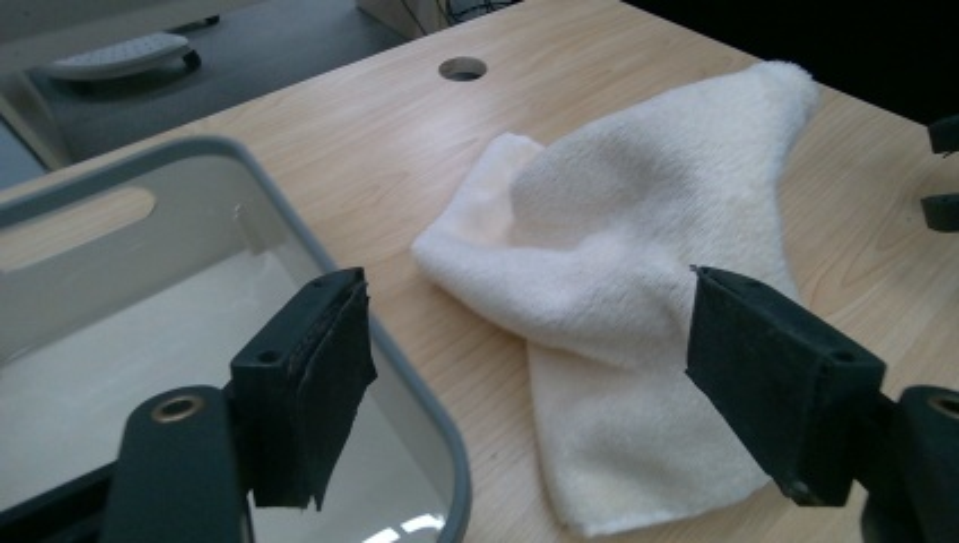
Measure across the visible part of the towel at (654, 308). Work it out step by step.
Physical span ≈ 18.3 cm
Endpoints: (601, 118), (710, 508)
Span in the image = sqrt((710 - 601)^2 + (508 - 118)^2) = 405 px
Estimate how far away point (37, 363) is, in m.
0.284
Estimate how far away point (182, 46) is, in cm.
159.8
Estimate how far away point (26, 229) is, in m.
0.255
